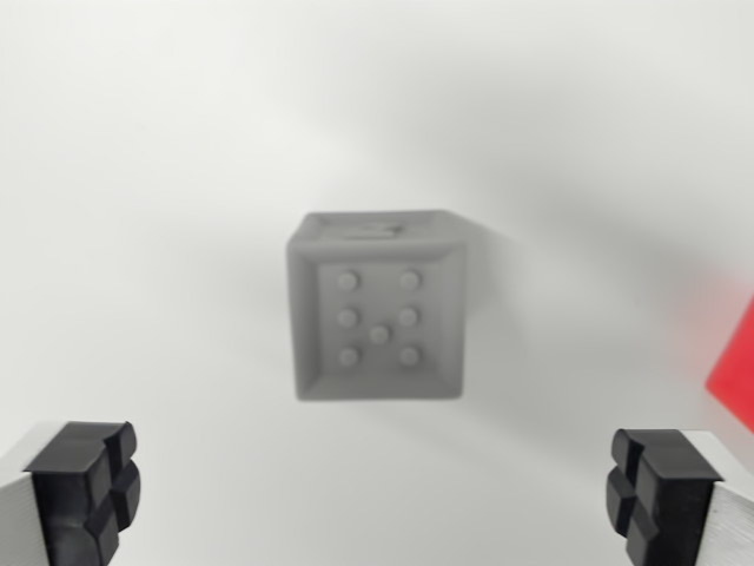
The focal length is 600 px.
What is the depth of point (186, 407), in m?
0.26
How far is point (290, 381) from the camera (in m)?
0.25
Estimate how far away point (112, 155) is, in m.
0.23
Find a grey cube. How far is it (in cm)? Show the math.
Location: (375, 277)
Opposite edges: (290, 306), (464, 304)
Span in pixels = sqrt((464 - 290)^2 + (306 - 304)^2) = 174 px
Real span ≈ 5.4 cm
Depth = focal length * real span / span in pixels = 600 * 5.4 / 174 = 18.6 cm
